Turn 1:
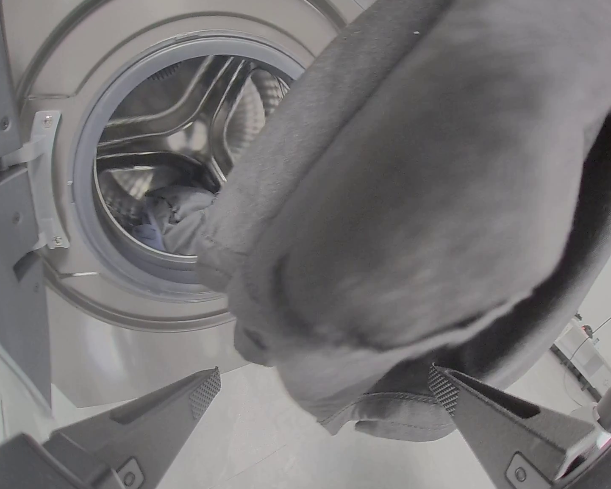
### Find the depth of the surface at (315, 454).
~14.9 in

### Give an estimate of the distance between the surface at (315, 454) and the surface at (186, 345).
~15.2 in

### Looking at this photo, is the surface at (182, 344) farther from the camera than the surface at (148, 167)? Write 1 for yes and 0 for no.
0

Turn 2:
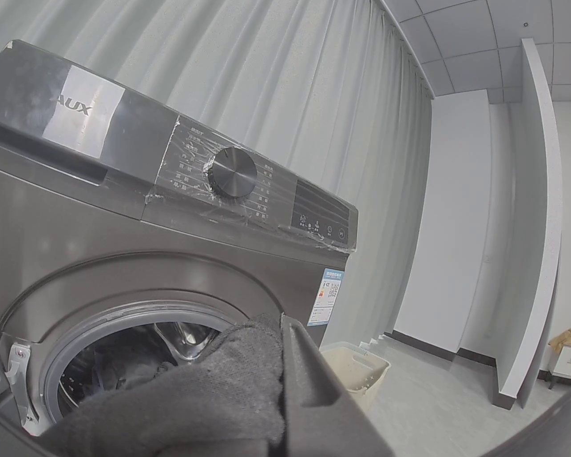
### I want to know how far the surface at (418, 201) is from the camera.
~86.1 in

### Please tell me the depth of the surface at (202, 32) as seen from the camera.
~25.2 in

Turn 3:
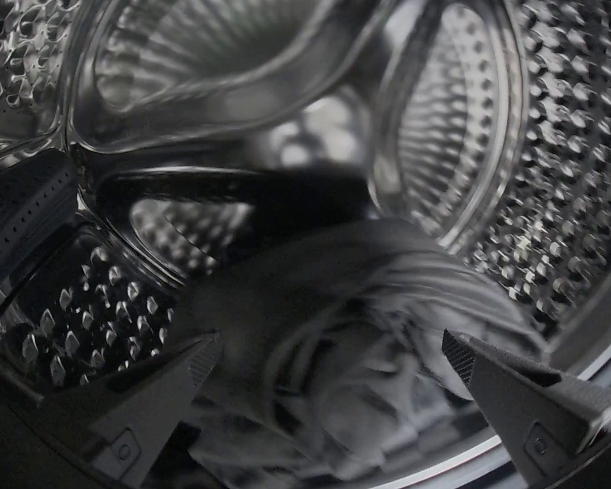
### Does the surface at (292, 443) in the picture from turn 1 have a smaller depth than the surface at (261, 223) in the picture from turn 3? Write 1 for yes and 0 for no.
0

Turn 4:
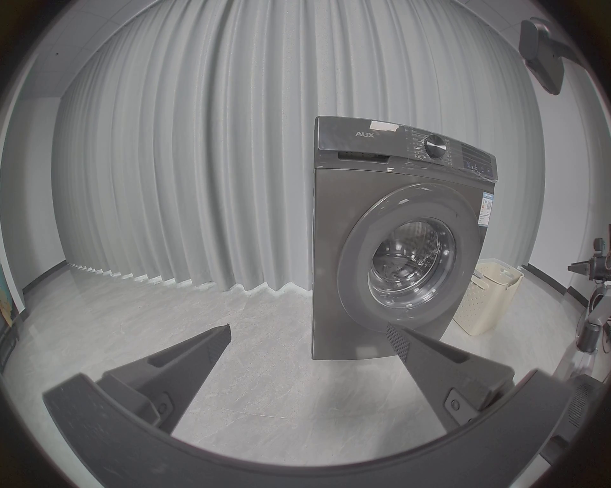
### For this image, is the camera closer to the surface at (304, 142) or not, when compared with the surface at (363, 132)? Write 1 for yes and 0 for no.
0

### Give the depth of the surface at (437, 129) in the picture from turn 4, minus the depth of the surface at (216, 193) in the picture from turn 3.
19.0 in

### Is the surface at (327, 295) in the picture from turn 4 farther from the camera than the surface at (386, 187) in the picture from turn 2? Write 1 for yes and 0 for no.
0

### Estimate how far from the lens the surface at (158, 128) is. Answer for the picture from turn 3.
~6.6 in

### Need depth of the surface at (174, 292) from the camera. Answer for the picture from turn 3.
~10.5 in

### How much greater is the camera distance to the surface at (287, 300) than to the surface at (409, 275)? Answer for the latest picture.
~17.2 in

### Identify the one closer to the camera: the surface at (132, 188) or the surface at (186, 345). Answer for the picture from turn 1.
The surface at (186, 345)

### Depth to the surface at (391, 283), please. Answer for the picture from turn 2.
~78.7 in

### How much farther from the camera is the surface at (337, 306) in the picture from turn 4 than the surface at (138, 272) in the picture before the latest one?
9.8 in

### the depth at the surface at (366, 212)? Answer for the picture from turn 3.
~8.9 in

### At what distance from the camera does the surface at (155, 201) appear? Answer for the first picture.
~16.0 in

